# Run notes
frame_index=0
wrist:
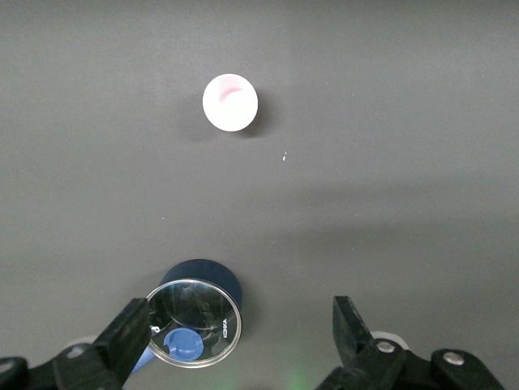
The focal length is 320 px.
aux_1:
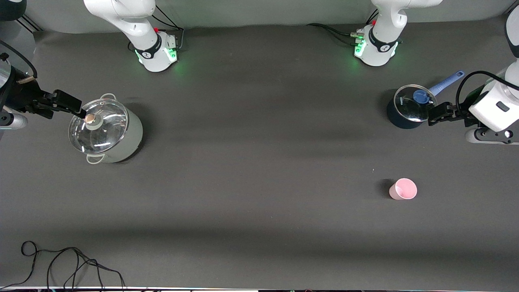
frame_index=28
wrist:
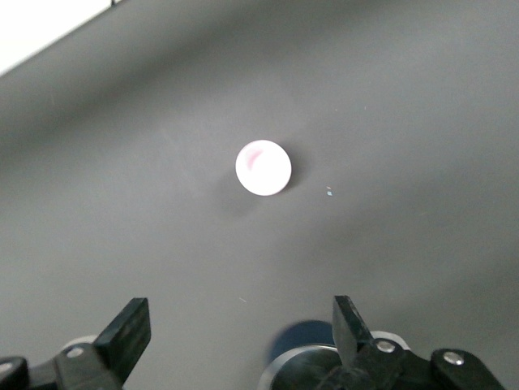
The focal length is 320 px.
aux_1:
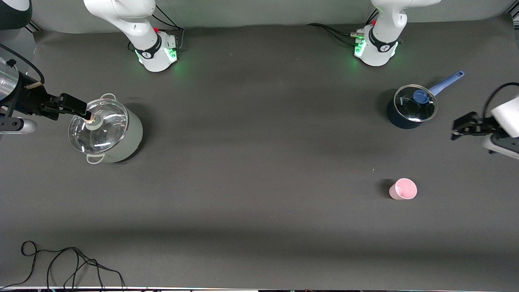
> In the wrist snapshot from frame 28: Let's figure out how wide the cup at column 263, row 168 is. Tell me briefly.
I'd say 87 millimeters.
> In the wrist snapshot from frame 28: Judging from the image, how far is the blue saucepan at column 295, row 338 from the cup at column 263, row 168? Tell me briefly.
The distance is about 285 millimeters.
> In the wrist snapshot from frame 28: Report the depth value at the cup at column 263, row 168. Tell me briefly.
About 489 millimeters from the camera.
